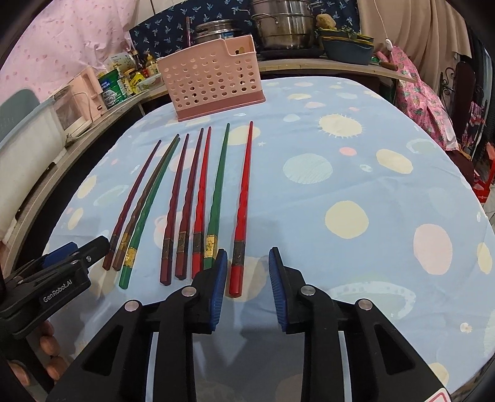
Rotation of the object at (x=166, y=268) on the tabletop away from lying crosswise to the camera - 90 deg
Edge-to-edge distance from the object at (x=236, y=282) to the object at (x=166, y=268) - 5cm
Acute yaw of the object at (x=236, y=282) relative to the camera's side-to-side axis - 84 deg
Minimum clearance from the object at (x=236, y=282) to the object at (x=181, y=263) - 3cm
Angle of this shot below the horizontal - 46 deg
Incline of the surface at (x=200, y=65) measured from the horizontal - 90 deg
